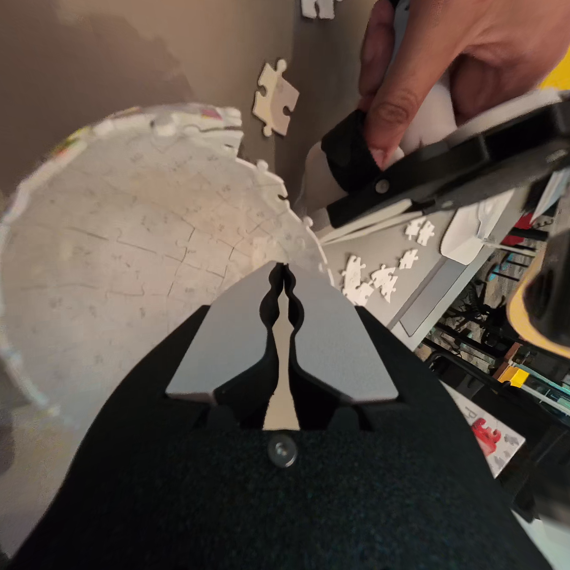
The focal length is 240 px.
the camera and the half-built puzzle ball @ (123,222) more than 200 mm apart? Write 1 for yes and 0 for no.
Answer:
0
need distance the surface at (567,14) to the surface at (119,147)
[millimetres] A rough figure will do.
Answer:
170 mm
How much farther from the camera is the surface at (401,256) than the surface at (36,484) (millimetres)? A rough figure will do.
Answer:
147 mm
